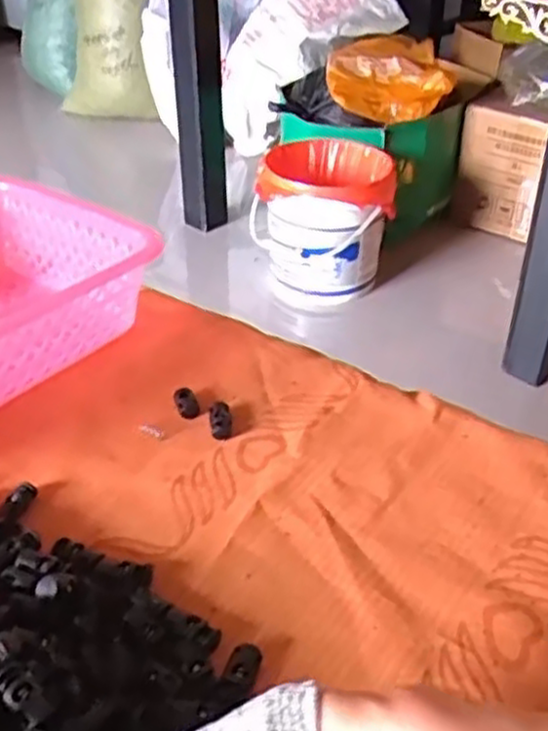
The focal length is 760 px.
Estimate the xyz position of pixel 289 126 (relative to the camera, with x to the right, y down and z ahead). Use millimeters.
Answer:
(34, -540, 1684)

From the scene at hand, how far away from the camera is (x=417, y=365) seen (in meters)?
1.70

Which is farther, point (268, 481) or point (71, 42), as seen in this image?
point (71, 42)

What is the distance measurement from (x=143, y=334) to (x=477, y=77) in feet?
5.30

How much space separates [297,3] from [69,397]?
5.783 ft

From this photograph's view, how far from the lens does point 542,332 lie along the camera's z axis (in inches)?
53.93

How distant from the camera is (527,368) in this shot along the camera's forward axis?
1377 mm

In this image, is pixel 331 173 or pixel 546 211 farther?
pixel 331 173

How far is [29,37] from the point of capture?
250.8 cm

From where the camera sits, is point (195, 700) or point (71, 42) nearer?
point (195, 700)

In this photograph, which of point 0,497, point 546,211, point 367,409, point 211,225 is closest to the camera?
point 0,497

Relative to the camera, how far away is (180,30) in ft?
5.06

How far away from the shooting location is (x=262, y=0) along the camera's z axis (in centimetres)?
202.9

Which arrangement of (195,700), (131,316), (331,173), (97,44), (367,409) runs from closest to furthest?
(195,700)
(367,409)
(131,316)
(331,173)
(97,44)

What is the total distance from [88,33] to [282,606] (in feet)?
7.32

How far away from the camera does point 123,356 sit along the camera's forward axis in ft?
1.86

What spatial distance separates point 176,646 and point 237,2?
6.842 feet

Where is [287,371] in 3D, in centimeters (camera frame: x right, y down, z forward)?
(1.0, 0.4, 54.0)

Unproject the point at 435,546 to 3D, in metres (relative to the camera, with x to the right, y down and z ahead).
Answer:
(0.088, 0.098, 0.417)

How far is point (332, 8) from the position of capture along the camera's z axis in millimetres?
1984

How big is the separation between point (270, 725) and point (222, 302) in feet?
4.91

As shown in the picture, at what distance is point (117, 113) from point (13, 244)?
185.3cm

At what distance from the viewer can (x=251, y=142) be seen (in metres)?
2.16
